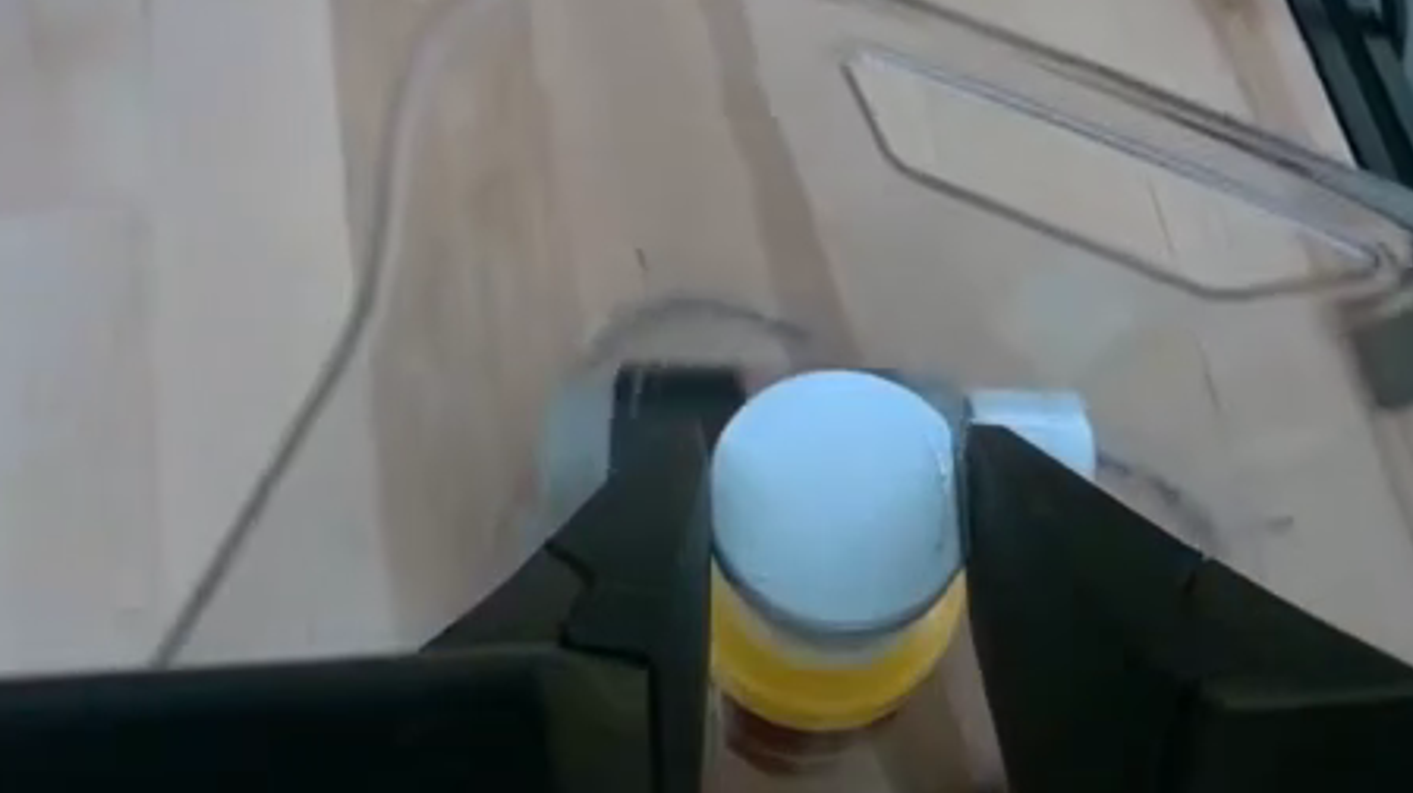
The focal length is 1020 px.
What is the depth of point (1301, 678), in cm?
5.9
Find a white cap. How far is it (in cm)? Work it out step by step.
Position in the image: (829, 479)
Opposite edges: (835, 372), (835, 630)
Size in the image = 630 - 372 = 258 px
True size ≈ 2.6 cm
Distance = focal length * true size / size in the image = 1020 * 2.6 / 258 = 10.3 cm
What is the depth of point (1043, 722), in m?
0.08
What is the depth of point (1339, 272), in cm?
23.2
